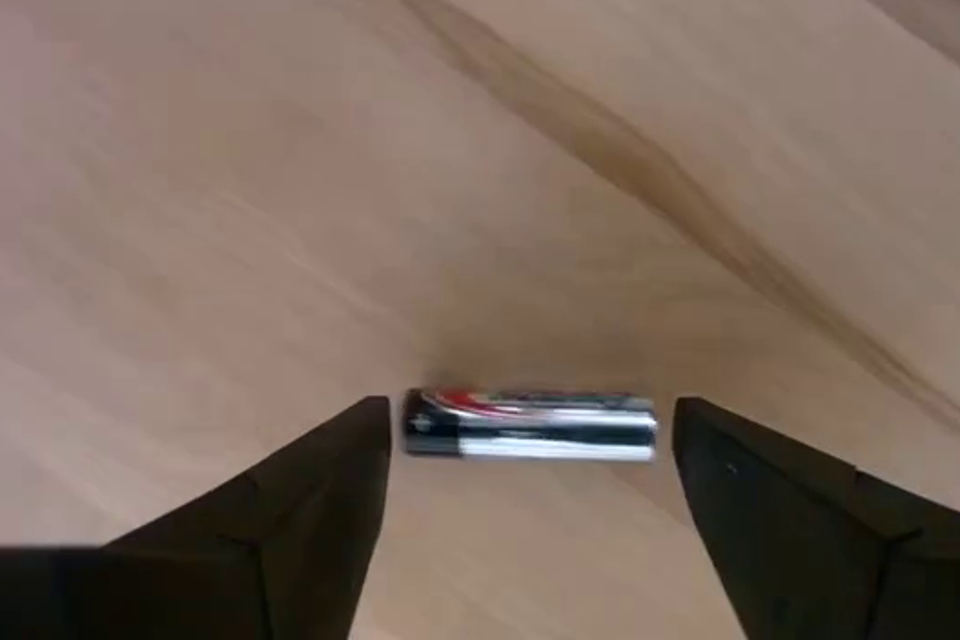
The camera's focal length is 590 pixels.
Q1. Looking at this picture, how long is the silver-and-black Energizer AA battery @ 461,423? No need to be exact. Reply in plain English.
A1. Taking its longest dimension, the silver-and-black Energizer AA battery @ 461,423 measures about 5 centimeters.

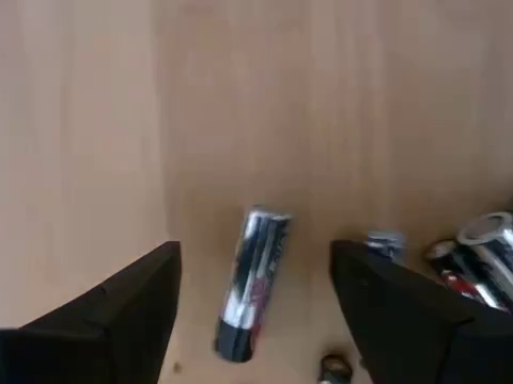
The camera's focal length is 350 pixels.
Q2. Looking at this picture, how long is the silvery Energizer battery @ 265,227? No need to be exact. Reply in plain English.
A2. Taking its longest dimension, the silvery Energizer battery @ 265,227 measures about 5 centimeters.

